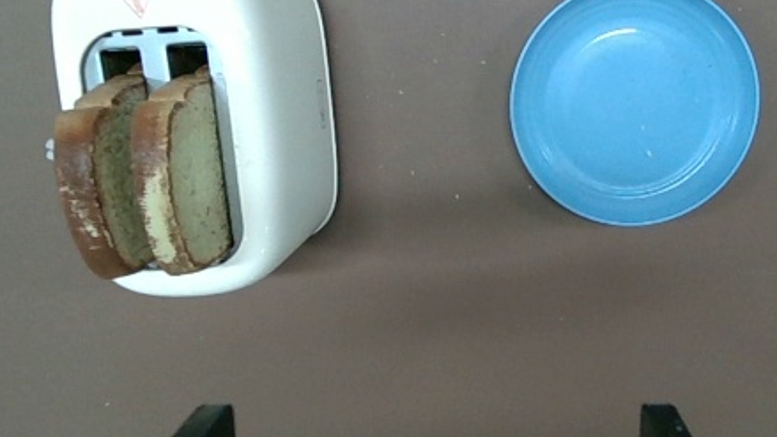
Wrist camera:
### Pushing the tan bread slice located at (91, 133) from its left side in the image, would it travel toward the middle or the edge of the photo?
the middle

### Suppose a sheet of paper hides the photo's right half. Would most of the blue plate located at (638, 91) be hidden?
yes

